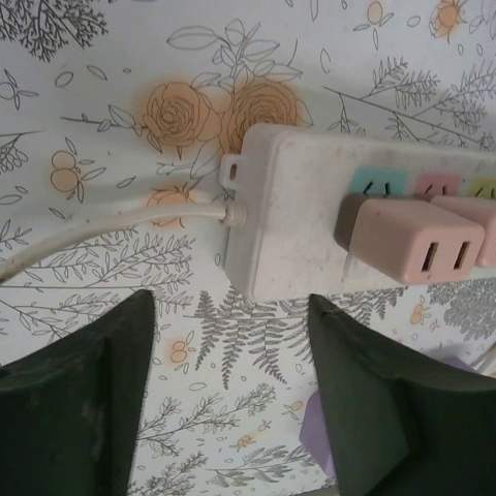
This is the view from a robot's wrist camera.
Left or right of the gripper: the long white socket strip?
right

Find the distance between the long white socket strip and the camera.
16.9 centimeters

